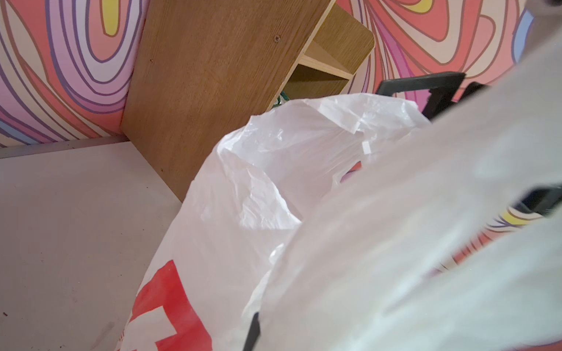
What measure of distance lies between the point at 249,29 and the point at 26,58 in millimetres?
310

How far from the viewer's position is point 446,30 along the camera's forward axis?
0.58 metres

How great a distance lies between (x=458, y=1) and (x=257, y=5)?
0.49 meters

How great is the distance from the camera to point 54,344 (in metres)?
0.24

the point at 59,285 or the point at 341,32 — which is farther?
the point at 341,32

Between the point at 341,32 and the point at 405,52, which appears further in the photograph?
the point at 405,52

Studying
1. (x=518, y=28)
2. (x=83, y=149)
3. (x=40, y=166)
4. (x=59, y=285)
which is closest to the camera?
(x=59, y=285)

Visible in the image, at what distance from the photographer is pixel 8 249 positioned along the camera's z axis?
0.27 meters

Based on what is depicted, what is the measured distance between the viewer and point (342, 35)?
22.57 inches

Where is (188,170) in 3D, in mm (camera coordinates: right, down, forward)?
(-169, -8, 440)

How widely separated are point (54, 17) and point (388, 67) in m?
0.66

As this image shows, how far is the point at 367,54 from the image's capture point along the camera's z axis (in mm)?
561

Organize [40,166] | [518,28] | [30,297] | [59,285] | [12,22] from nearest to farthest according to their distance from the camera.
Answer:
[30,297]
[59,285]
[12,22]
[40,166]
[518,28]

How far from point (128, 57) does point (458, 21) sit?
671 mm

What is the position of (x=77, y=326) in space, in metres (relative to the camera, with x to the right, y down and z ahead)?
(-0.234, 0.162, 0.259)

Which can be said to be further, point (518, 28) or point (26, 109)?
point (518, 28)

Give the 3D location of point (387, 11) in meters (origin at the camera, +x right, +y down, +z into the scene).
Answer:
(0.250, -0.363, 0.624)

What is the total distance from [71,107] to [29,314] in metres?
0.32

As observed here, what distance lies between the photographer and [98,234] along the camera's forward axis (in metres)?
0.34

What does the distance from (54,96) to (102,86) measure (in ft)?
0.24

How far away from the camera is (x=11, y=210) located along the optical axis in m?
0.30

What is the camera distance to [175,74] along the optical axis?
0.41 metres

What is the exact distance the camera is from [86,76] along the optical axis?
1.308 feet
